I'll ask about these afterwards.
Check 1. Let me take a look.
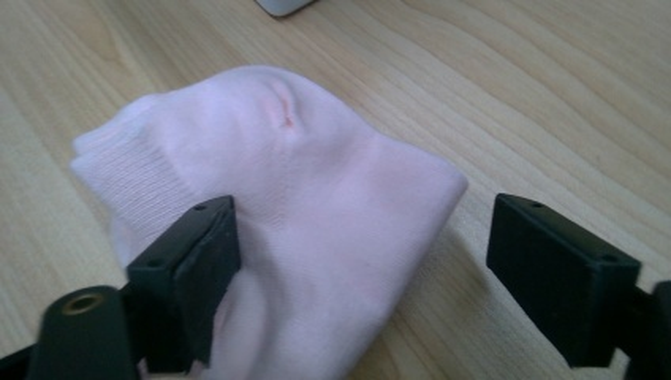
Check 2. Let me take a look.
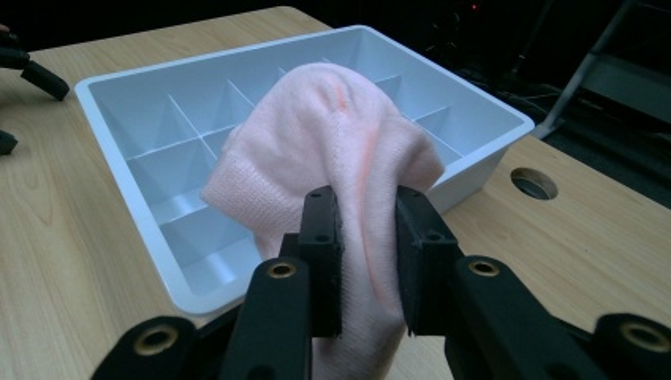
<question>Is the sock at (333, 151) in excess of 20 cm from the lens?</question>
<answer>No.</answer>
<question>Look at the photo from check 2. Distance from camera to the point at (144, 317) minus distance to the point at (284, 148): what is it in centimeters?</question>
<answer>11.9 cm.</answer>
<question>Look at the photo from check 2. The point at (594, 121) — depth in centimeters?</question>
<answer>176.5 cm.</answer>
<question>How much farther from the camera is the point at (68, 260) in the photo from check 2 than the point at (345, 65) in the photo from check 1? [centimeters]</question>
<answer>11.8 cm.</answer>
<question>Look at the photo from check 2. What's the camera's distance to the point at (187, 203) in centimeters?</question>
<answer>29.8 cm.</answer>
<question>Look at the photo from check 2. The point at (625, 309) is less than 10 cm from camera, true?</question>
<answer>No.</answer>
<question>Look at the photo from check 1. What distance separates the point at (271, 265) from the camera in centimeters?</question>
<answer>8.8 cm.</answer>
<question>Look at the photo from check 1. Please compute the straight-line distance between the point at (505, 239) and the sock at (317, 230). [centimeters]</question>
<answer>4.7 cm.</answer>
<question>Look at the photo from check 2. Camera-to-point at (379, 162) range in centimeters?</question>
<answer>9.8 cm.</answer>
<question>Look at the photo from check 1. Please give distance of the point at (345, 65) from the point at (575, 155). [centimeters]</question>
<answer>9.0 cm.</answer>
